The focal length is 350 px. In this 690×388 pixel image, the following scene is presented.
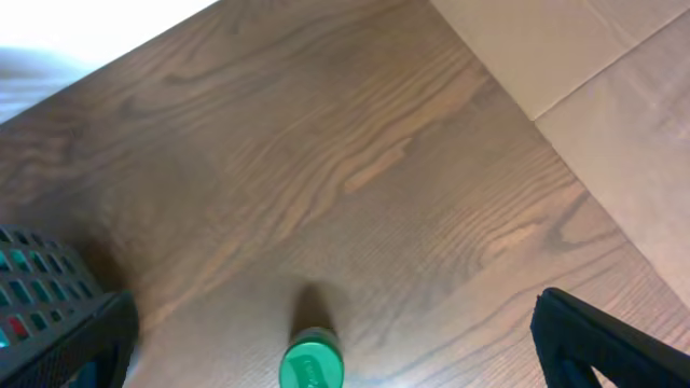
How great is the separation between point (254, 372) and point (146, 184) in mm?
282

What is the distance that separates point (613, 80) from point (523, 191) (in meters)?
0.167

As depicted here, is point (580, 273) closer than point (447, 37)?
Yes

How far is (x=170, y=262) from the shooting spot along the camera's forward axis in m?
0.448

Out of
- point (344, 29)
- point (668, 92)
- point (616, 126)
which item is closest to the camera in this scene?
point (668, 92)

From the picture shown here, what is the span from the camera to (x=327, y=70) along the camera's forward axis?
50.3cm

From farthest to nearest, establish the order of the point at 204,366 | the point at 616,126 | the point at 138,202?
the point at 138,202
the point at 204,366
the point at 616,126

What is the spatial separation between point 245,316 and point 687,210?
0.514 metres

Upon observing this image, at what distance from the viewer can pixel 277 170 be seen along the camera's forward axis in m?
0.474

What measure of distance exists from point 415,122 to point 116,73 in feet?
1.415

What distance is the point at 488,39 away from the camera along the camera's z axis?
0.472 m

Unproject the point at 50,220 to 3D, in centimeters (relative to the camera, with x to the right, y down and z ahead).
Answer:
(-38.4, 3.7, 45.6)

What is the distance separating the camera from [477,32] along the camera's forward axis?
0.485 meters

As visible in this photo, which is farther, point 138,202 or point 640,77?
point 138,202

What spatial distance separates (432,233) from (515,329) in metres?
0.158

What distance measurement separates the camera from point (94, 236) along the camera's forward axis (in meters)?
0.453

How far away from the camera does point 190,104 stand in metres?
0.489

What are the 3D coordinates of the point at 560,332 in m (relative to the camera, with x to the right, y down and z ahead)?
(0.053, 0.034, 0.084)

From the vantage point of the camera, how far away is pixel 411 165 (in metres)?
0.479

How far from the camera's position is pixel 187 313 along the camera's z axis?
437 millimetres

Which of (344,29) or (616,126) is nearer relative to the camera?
(616,126)

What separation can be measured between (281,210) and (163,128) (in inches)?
7.99

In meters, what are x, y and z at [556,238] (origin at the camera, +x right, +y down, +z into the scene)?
(0.287, 0.062, 0.463)
